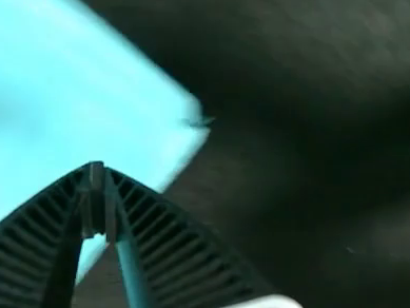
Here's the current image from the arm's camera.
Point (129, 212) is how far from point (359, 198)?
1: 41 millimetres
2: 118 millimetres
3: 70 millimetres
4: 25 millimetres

2

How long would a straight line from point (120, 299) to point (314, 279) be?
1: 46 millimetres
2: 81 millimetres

2

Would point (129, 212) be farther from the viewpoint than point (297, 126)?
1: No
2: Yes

1

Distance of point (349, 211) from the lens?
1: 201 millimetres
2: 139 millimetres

1

